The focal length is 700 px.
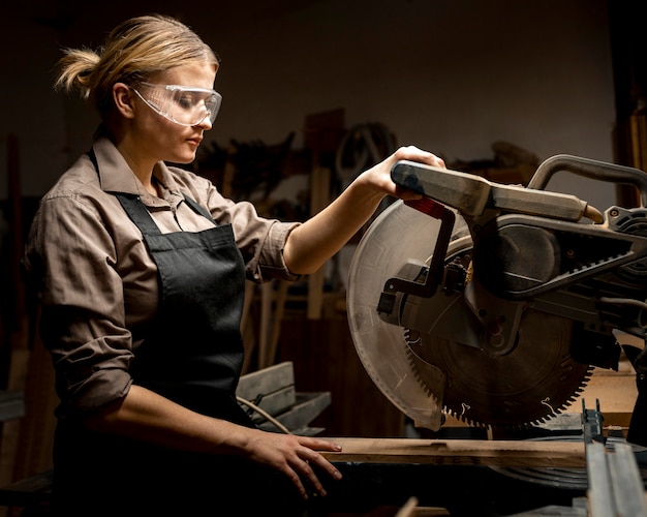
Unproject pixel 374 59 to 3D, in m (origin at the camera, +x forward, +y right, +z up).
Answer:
(4.24, 0.31, 1.20)

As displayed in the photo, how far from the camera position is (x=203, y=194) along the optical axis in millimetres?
1786

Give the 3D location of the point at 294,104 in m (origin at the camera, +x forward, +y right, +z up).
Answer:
(4.54, -0.19, 0.99)

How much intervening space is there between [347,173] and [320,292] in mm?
716

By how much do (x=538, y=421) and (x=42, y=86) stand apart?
4644mm

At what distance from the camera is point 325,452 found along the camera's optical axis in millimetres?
1432

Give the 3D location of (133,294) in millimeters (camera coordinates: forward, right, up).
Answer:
(1364, -368, -69)

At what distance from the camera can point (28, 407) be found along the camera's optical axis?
11.9 feet

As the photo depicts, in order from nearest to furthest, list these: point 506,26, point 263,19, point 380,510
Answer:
1. point 380,510
2. point 506,26
3. point 263,19

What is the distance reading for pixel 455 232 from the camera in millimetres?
1483

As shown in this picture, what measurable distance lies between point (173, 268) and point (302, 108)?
3270mm

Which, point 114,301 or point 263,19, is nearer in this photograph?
point 114,301

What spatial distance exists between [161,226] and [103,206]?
0.16 metres

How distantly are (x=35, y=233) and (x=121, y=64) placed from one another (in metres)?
0.39

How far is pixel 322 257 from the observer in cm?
176

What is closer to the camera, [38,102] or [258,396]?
[258,396]

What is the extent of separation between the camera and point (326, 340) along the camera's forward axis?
4027 mm

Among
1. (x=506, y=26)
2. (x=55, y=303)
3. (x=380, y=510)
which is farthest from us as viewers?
(x=506, y=26)

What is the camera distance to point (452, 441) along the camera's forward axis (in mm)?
1532

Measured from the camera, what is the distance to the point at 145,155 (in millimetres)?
1552

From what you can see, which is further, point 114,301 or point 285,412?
point 285,412

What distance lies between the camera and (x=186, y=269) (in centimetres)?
142

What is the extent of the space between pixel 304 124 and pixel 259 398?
2.74m
